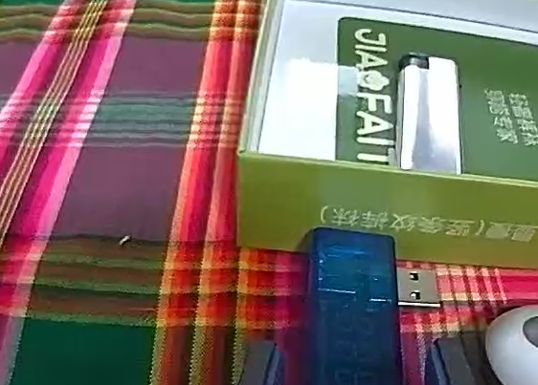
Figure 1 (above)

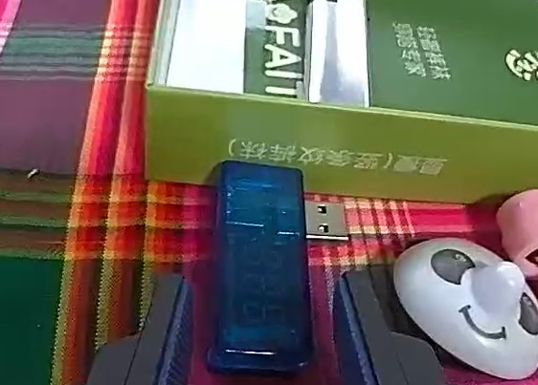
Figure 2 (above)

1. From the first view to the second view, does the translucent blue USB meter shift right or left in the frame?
Left
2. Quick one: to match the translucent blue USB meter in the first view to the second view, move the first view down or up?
Up
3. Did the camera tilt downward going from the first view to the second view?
Yes
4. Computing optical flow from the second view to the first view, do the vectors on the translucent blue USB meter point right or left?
Right
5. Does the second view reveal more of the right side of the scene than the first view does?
Yes
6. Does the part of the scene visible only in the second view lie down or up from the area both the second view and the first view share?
Down
